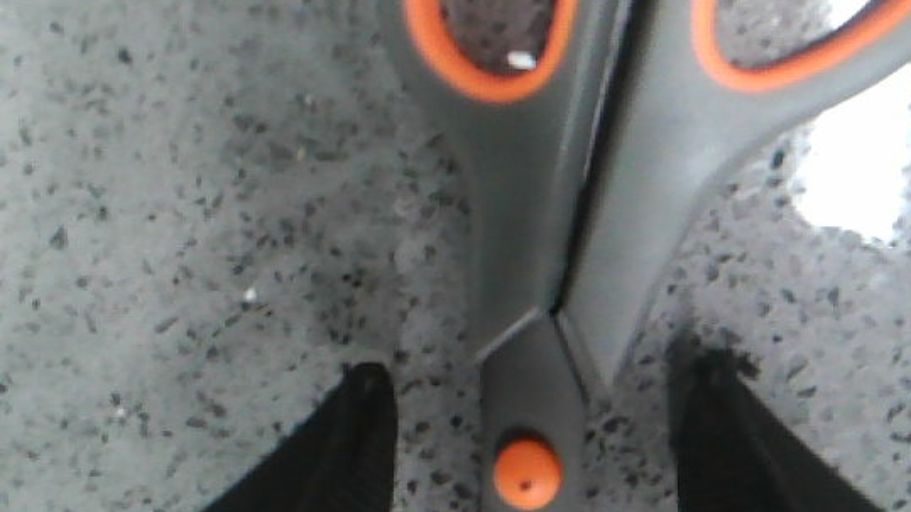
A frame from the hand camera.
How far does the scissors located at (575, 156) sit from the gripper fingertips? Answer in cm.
3.8
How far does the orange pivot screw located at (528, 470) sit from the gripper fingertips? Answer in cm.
1.2
